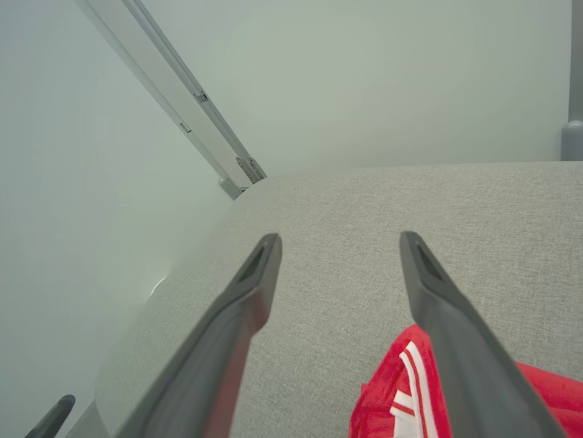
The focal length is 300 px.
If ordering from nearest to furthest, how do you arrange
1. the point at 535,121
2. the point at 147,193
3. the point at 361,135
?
the point at 535,121, the point at 361,135, the point at 147,193

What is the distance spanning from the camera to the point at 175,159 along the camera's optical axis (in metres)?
0.94

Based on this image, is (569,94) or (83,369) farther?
(83,369)

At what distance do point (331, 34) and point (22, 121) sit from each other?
2.257 ft

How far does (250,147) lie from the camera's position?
1.06m

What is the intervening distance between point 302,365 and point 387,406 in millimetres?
103

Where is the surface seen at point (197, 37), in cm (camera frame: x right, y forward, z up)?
(-24.6, 80.4, 47.9)

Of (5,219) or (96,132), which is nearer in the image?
(5,219)

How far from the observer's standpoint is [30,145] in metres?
0.70

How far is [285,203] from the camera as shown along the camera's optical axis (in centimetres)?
51.2

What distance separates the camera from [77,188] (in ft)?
2.55

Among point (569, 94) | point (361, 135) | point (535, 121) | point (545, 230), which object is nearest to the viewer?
point (545, 230)

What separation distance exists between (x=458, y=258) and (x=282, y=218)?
279 millimetres

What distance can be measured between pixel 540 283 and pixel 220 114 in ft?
3.21

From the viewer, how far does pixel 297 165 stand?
0.99 meters

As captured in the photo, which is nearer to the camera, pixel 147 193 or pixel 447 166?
pixel 447 166

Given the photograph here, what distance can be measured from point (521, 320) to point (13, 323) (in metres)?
0.92

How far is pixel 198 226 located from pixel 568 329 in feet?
3.17

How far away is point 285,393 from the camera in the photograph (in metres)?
0.28

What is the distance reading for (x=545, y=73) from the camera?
1.460ft

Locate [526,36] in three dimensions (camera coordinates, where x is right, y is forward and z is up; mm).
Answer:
(382, 427, 299)

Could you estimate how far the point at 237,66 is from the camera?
807 millimetres

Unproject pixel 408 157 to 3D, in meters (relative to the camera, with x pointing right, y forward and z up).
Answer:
(0.297, 0.721, 0.156)
